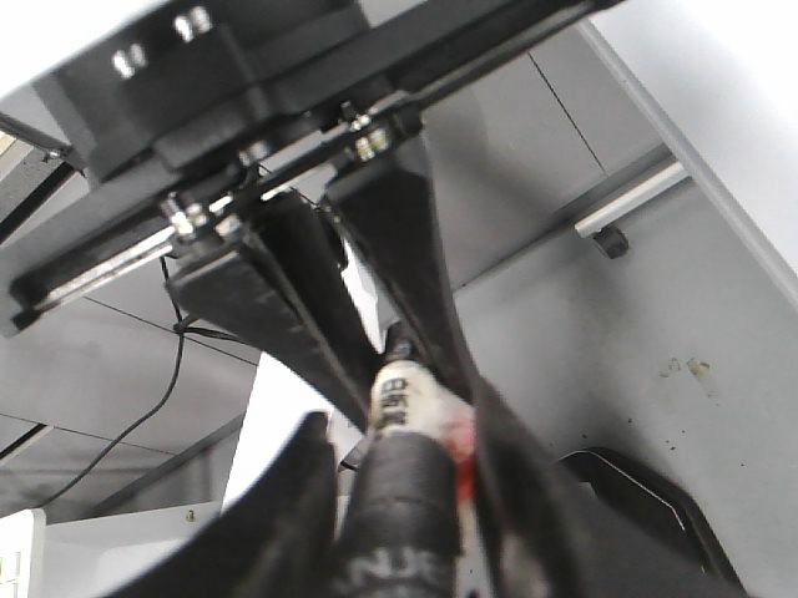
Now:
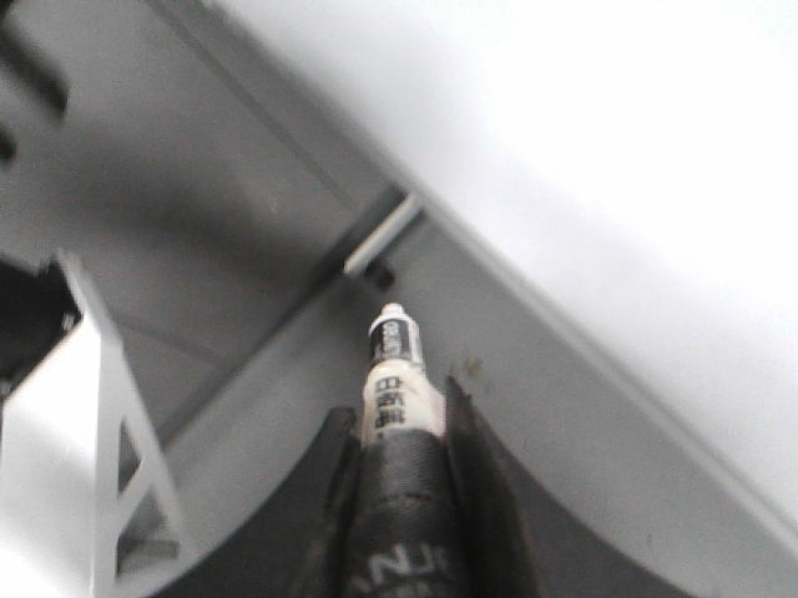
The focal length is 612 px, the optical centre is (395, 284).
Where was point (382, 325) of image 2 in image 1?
moved
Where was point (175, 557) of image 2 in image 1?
hidden
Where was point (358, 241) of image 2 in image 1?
[597, 200]
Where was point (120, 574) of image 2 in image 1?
hidden
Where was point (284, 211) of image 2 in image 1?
[530, 156]
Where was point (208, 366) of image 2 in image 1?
hidden
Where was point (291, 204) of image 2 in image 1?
[538, 151]
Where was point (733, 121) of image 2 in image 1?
out of view
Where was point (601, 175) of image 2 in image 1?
out of view
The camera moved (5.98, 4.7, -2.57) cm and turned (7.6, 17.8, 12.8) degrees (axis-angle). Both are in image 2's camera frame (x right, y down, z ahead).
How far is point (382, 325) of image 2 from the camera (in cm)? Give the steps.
In image 1: it moved, so can't triangulate
Depth by eye ≈ 15.5 cm
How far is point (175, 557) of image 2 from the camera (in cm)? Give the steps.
In image 1: hidden, so can't triangulate
Depth by eye ≈ 55.6 cm
